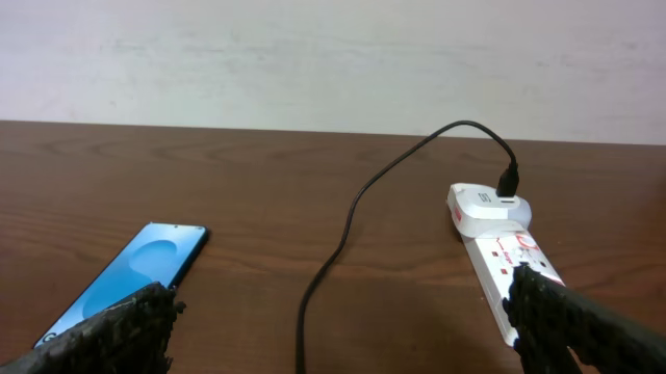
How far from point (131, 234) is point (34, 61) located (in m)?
0.46

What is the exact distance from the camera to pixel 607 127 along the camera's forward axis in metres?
0.58

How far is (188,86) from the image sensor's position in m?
0.60

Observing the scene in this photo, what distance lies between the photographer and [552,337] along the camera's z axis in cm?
7.7

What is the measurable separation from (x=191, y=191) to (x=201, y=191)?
0.041 ft

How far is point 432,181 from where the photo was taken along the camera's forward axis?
18.95 inches

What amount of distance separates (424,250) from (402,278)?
4.9cm

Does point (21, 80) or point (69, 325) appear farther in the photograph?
point (21, 80)

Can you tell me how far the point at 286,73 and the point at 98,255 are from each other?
0.39m

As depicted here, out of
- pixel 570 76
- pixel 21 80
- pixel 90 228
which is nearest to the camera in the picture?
pixel 90 228

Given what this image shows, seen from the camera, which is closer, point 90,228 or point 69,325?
point 69,325

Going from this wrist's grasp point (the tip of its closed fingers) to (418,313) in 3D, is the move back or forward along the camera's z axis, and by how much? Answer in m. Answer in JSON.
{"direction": "forward", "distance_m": 0.195}

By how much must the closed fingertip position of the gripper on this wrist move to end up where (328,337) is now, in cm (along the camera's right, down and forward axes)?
(-0.1, 8.6, 17.4)

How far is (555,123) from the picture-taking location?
0.59 m

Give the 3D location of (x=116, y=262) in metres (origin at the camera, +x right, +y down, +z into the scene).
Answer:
(-0.208, 0.075, 0.326)

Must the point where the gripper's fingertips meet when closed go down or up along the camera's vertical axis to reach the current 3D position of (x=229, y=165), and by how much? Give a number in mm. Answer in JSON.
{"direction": "up", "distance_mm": 65}

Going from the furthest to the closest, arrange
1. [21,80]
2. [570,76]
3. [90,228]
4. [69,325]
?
[21,80], [570,76], [90,228], [69,325]

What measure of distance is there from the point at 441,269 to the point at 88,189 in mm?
459

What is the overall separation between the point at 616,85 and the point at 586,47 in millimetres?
90

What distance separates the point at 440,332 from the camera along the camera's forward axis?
0.898 feet

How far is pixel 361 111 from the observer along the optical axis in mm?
599

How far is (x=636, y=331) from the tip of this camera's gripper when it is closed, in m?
0.07

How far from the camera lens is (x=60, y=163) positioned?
51.5 centimetres

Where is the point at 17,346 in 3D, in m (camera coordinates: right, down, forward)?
(-0.242, 0.125, 0.260)

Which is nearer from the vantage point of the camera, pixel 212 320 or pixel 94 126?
pixel 212 320

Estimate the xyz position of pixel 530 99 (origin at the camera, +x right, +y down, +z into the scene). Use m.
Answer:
(0.339, -0.146, 0.568)

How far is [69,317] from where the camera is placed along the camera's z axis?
0.894 ft
